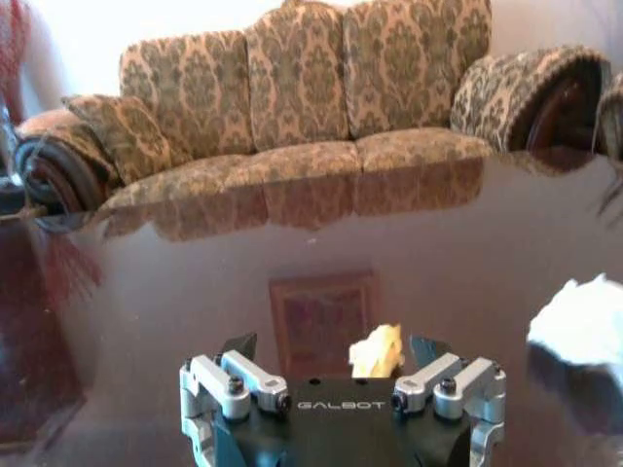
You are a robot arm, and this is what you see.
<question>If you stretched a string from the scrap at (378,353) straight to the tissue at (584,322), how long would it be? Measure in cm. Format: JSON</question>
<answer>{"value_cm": 17.4}</answer>
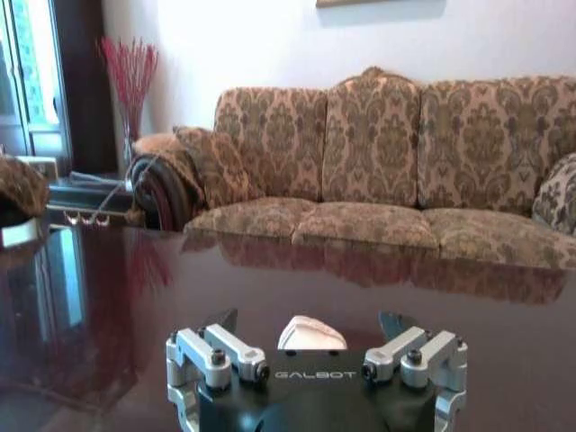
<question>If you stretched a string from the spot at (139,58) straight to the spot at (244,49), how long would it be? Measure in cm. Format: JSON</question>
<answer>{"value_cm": 89.1}</answer>
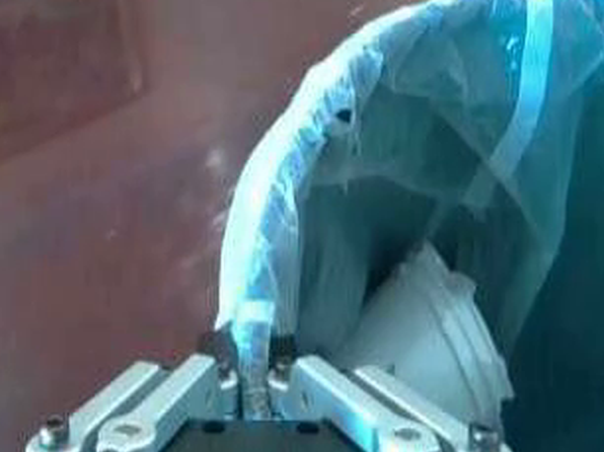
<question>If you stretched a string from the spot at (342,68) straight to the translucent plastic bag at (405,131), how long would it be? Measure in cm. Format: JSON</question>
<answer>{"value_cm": 5.2}</answer>
